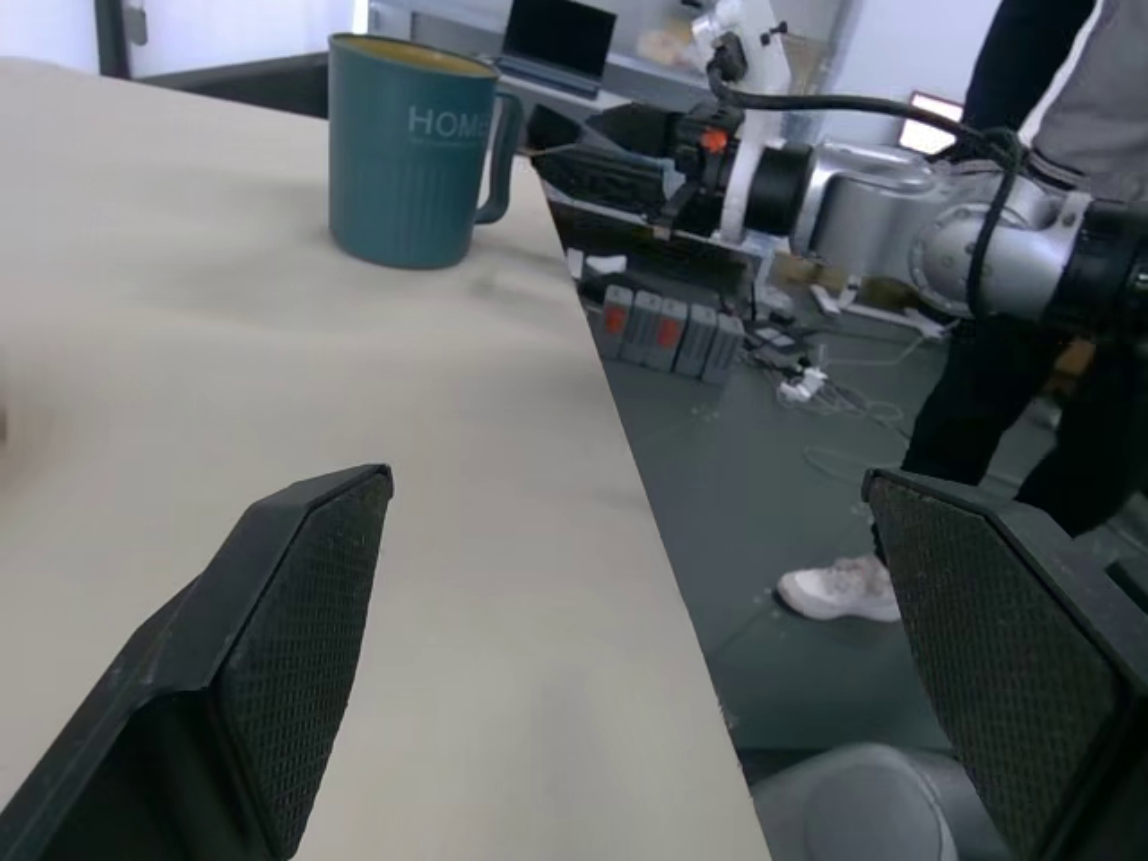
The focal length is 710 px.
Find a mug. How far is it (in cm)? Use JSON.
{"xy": [408, 151], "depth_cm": 34.8}
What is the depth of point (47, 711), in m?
0.148
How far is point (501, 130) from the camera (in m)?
0.417
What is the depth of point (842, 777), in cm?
33.2
